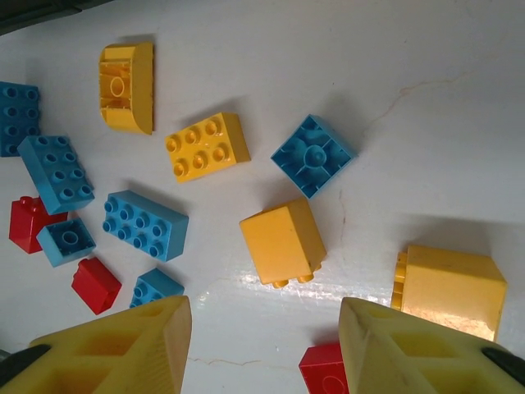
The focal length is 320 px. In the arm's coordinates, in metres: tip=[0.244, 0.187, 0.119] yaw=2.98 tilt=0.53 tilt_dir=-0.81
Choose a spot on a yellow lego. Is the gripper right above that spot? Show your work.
Yellow lego: pixel (283, 240)
Spot straight below the gripper: (341, 229)
Gap right in the picture ≈ -0.025 m
Gap up in the picture ≈ -0.002 m
Picture right, in the arm's axes = (cos(yaw), sin(yaw)) = (cos(2.98), sin(2.98)) = (-0.987, 0.161)
Picture up, in the arm's axes = (-sin(yaw), cos(yaw)) = (-0.161, -0.987)
Move = gap right × picture right + gap up × picture up = -0.025 × (-0.987, 0.161) + (-0.002) × (-0.161, -0.987) = (0.025, -0.002) m
Target = tip + move = (0.244, 0.187) + (0.025, -0.002) = (0.269, 0.185) m
Distance to move = √(0.025² + (-0.002)²) = 0.025 m
Lined up (within 0.02 m)? 0.025 ≥ 0.02, so no
